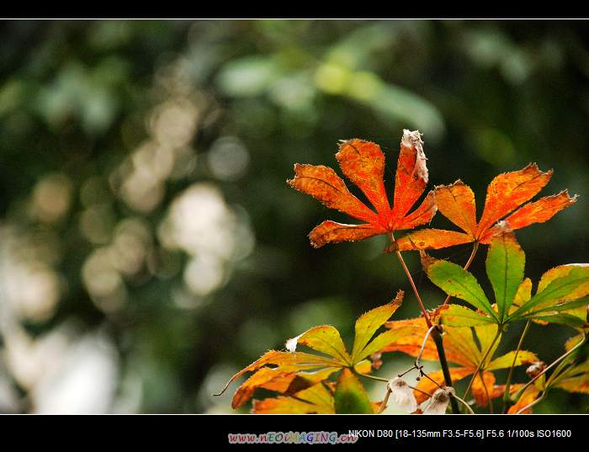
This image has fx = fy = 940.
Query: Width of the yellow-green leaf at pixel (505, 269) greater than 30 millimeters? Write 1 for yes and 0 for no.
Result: 0
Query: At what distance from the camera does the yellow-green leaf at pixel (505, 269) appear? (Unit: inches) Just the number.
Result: 15.0
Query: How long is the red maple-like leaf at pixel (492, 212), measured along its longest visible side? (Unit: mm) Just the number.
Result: 74
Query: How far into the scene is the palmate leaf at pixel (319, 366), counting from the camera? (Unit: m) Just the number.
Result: 0.409
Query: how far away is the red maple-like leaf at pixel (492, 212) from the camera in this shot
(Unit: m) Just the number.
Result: 0.391
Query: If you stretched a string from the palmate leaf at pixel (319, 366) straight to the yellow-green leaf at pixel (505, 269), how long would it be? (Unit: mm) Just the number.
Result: 91
